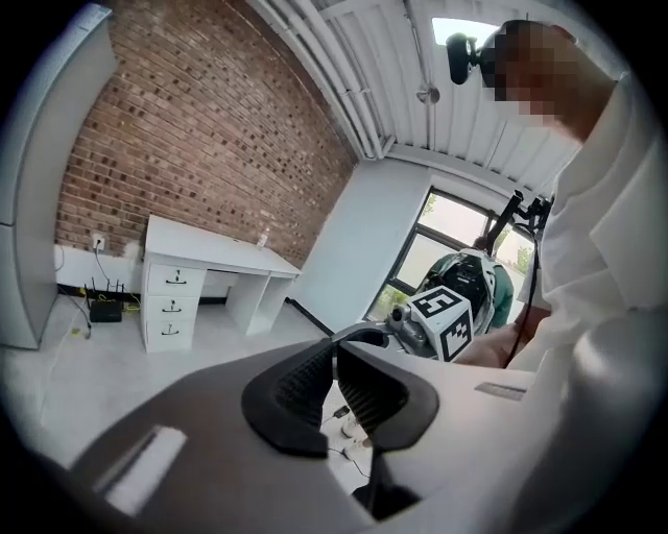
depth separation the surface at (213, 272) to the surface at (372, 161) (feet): 3.0
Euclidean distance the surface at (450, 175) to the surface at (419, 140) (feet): 2.1
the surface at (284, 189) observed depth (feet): 5.1
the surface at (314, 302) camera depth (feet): 7.5
